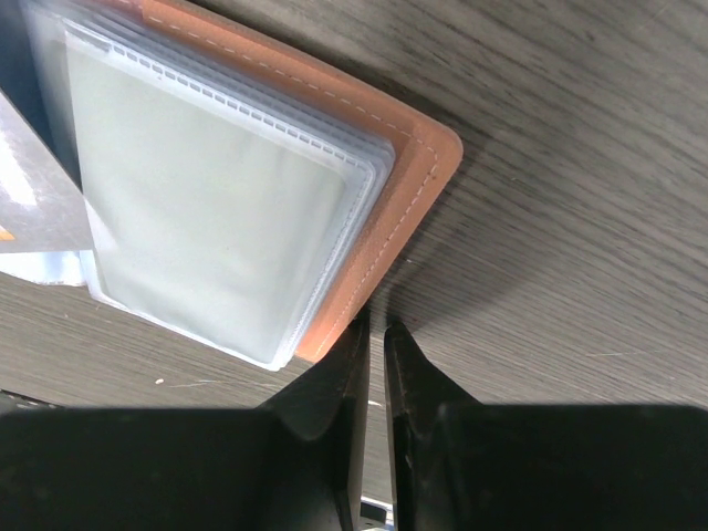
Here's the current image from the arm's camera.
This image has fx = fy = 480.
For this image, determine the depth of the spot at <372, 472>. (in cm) 28.1 cm
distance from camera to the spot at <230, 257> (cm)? 11.1 cm
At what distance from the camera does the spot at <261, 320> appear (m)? 0.129 m
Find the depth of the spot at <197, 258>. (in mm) 114 mm
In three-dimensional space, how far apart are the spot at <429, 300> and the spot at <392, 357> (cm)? 2.4 cm
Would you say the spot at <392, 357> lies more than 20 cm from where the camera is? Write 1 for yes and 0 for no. 0
